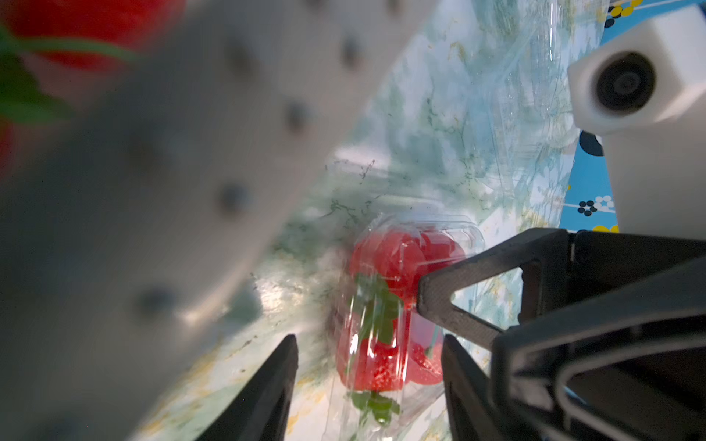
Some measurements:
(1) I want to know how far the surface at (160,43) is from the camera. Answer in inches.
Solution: approx. 2.8 inches
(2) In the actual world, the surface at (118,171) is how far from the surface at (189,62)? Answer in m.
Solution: approx. 0.036 meters
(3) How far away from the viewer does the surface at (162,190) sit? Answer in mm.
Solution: approx. 76 millimeters
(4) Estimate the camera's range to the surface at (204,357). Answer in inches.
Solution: approx. 3.6 inches
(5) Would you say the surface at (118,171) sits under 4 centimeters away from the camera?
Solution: no
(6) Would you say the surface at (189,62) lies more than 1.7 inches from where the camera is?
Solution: yes
